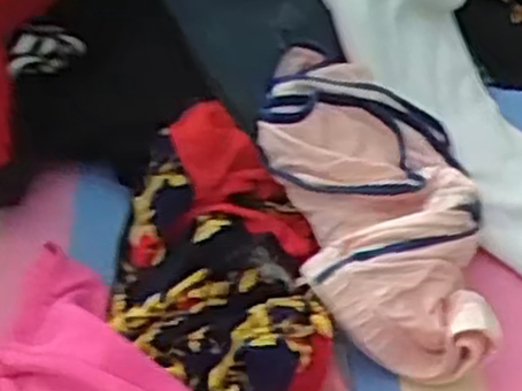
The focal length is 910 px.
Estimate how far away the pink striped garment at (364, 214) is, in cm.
61.8
